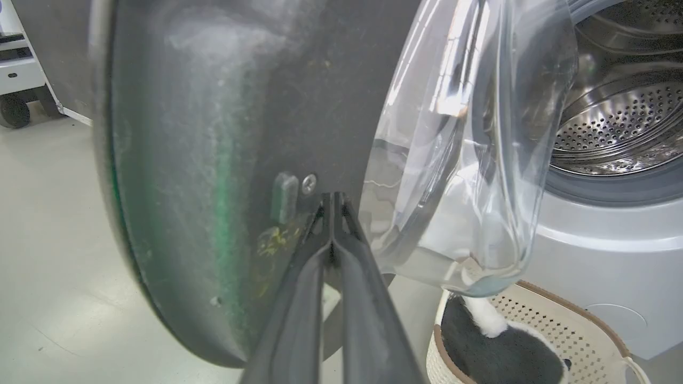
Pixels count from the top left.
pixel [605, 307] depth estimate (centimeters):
48.3
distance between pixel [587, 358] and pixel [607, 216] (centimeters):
26.5
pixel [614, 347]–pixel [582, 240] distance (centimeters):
18.4
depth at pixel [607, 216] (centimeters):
42.0
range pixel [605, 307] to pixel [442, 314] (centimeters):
33.7
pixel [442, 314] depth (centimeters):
47.7
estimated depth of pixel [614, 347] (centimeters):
40.9
